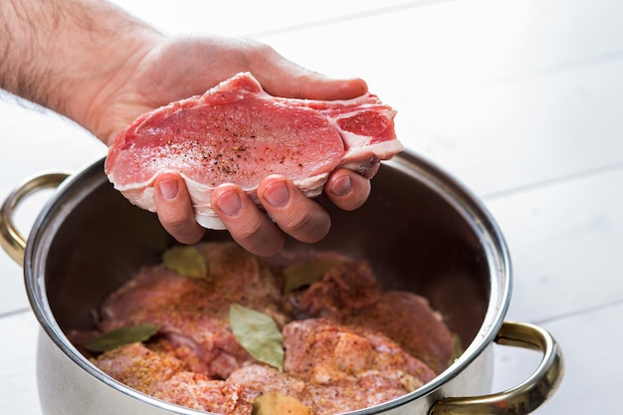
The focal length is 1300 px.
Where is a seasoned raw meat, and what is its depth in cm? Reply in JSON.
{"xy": [249, 142], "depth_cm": 69.2}
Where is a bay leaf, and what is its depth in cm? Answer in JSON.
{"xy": [121, 337], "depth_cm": 74.5}
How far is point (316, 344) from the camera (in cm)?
71.9
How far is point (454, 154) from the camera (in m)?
0.974
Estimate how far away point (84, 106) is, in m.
0.791
